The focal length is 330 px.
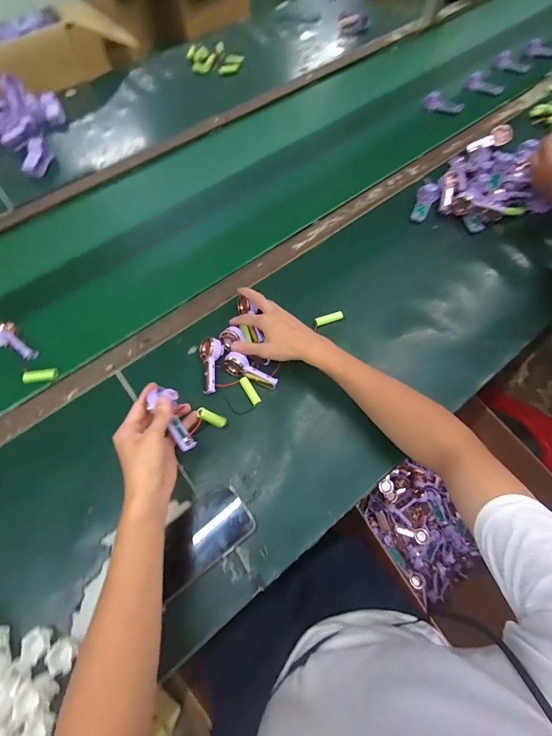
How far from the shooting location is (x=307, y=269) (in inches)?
28.24

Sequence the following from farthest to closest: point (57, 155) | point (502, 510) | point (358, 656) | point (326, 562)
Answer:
1. point (57, 155)
2. point (326, 562)
3. point (358, 656)
4. point (502, 510)

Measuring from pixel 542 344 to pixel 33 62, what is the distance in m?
1.395

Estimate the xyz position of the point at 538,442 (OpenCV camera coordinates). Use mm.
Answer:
(701, 198, 883)

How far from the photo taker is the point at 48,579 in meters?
0.439

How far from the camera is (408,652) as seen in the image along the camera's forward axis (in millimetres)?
333

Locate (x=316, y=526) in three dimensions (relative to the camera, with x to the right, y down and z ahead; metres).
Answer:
(0.057, 0.223, 0.467)

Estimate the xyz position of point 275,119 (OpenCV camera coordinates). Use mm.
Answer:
(-2, -681, 907)

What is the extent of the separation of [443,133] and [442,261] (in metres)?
0.523

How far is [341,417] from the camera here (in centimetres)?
53.7

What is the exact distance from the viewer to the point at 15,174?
2.467ft

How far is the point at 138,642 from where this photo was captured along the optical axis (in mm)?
321

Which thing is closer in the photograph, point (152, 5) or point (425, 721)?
point (425, 721)

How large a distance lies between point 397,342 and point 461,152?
1.583 feet

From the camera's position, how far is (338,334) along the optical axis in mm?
720

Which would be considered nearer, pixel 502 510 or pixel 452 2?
pixel 502 510

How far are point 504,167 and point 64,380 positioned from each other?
0.953m

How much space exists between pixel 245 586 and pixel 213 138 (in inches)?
38.50

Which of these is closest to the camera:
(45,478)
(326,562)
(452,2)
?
(45,478)

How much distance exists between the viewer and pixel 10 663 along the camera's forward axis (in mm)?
389

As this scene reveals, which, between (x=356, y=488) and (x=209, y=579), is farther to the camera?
(x=356, y=488)

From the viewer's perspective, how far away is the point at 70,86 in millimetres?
916

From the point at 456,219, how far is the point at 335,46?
720 millimetres
